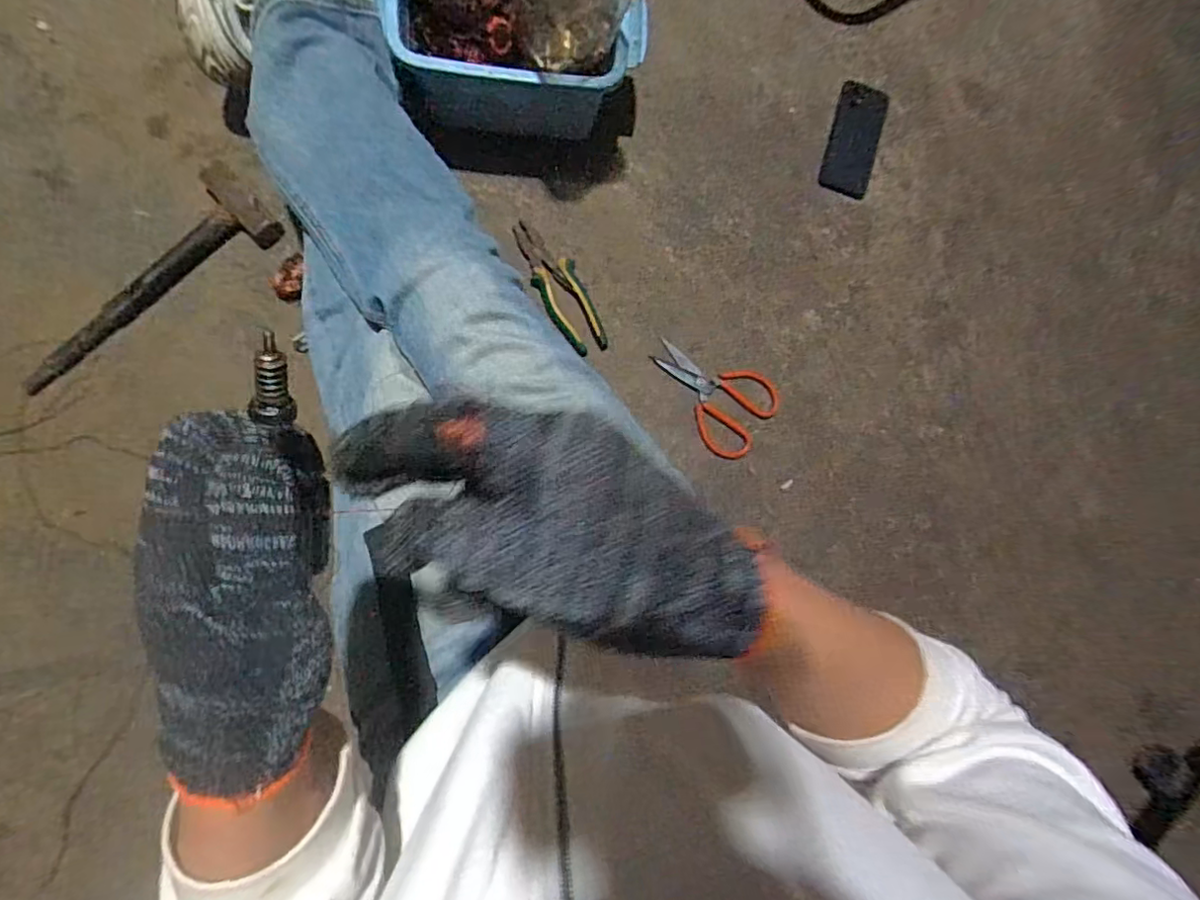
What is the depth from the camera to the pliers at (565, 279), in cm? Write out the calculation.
Opposite edges: (522, 220), (585, 356)
Real size across the view ≈ 20.2 cm
Apparent size = √((585 - 522)² + (356 - 220)²) = 150 px
Focal length ≈ 570 px
Depth = focal length · real size / apparent size = 570 · 20.2 / 150 = 76.8 cm
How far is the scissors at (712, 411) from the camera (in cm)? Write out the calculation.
Opposite edges: (661, 339), (772, 418)
Real size across the view ≈ 19.0 cm
Apparent size = √((772 - 661)² + (418 - 339)²) = 136 px
Depth = focal length · real size / apparent size = 570 · 19.0 / 136 = 79.6 cm
